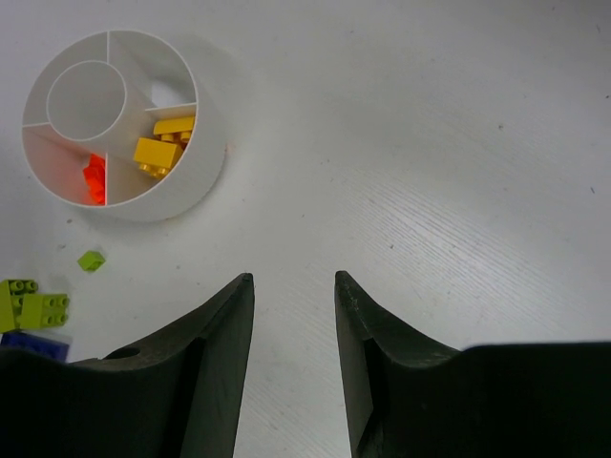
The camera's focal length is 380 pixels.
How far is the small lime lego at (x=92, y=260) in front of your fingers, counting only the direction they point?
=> 12.5 centimetres
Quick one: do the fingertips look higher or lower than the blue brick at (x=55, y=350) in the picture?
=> higher
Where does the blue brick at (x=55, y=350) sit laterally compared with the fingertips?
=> 22.9 centimetres to the left
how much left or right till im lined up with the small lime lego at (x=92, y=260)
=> 19.7 centimetres to the left
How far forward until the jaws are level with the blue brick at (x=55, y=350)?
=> 5.8 centimetres
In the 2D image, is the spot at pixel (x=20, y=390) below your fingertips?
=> yes
